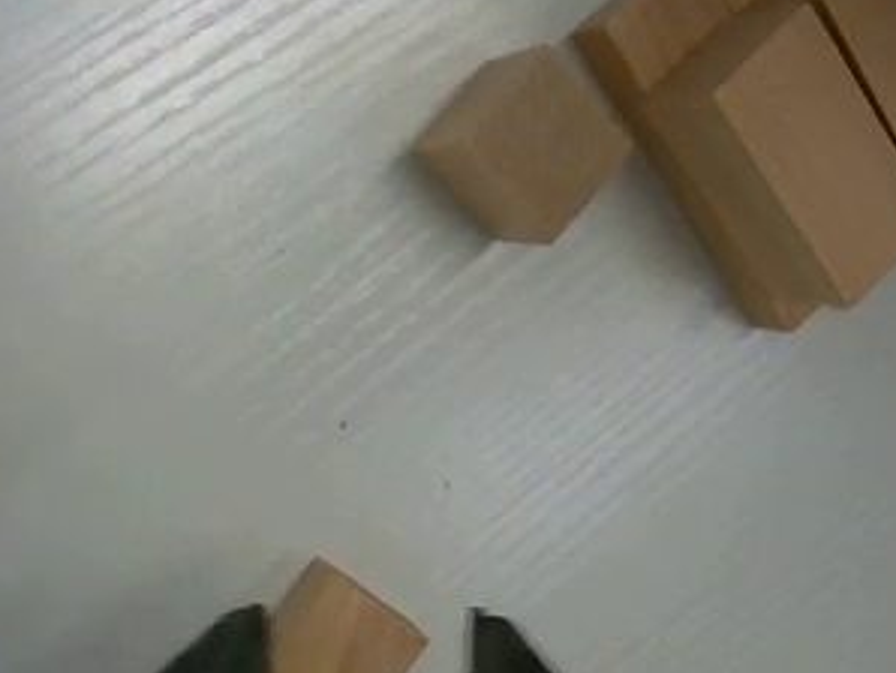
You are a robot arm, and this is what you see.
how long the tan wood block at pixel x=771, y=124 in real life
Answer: 5.4 centimeters
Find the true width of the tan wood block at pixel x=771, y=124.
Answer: 3.3 centimeters
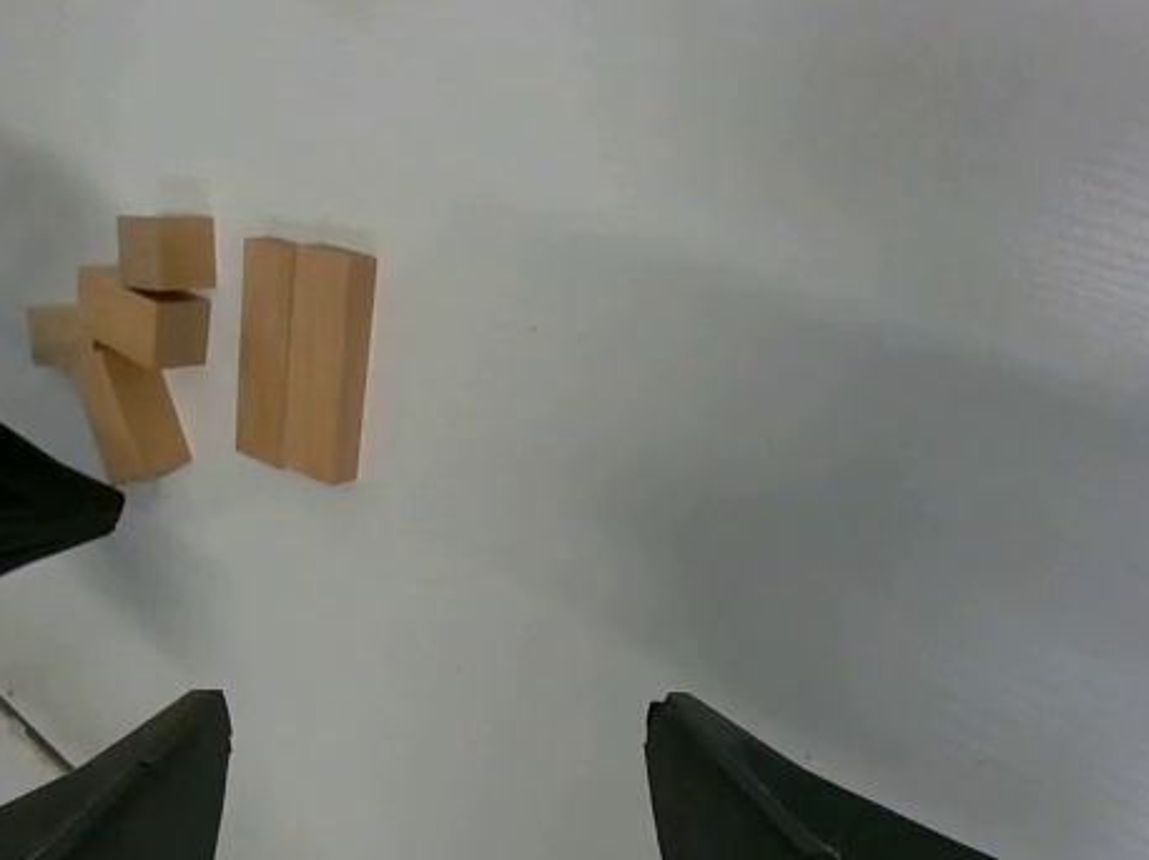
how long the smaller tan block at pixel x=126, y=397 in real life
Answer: 5.1 centimeters
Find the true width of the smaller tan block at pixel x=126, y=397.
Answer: 3.3 centimeters
